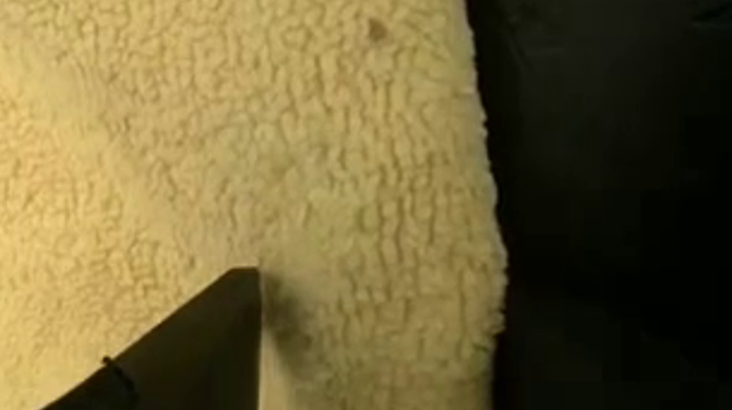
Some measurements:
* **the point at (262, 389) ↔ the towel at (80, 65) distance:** 5.3cm
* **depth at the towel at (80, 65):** 10.9cm
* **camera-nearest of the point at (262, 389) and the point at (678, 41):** the point at (678, 41)
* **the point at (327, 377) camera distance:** 10.1cm
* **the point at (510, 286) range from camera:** 9.8cm
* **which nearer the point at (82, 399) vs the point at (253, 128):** the point at (82, 399)
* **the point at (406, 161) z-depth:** 9.3cm
